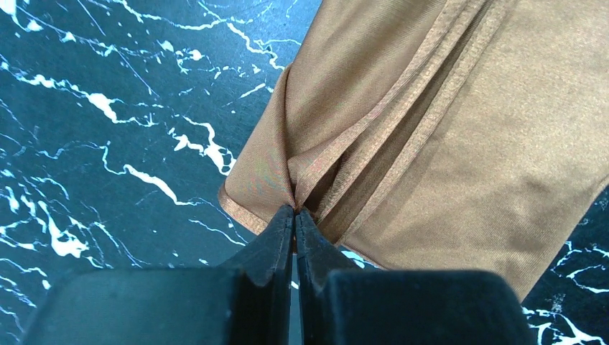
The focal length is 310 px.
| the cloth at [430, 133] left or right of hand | Right |
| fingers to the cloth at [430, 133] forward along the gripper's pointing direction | 34 millimeters |
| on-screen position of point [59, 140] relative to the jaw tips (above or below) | Above |
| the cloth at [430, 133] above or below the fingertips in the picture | Above |
